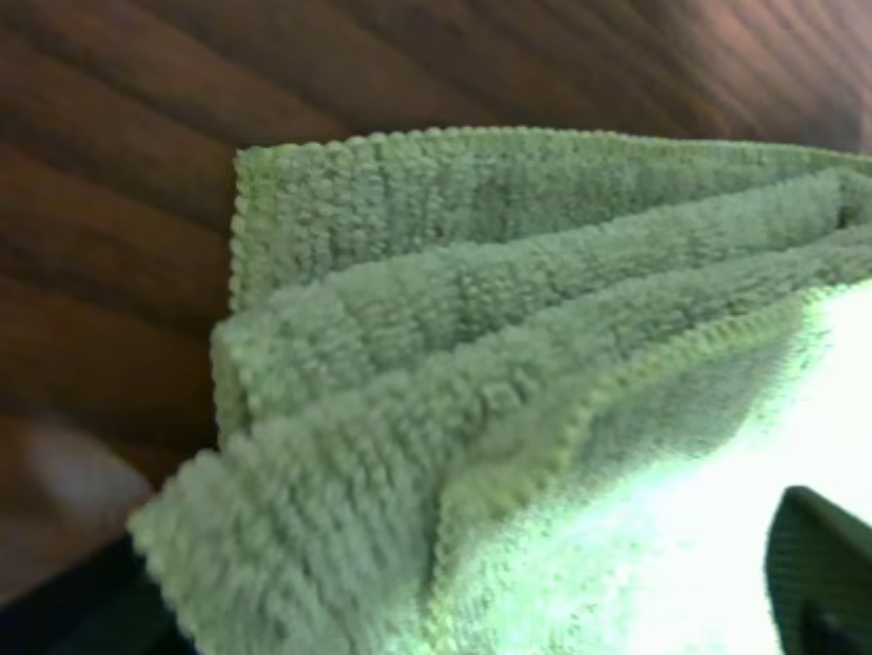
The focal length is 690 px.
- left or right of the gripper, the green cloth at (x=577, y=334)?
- Right
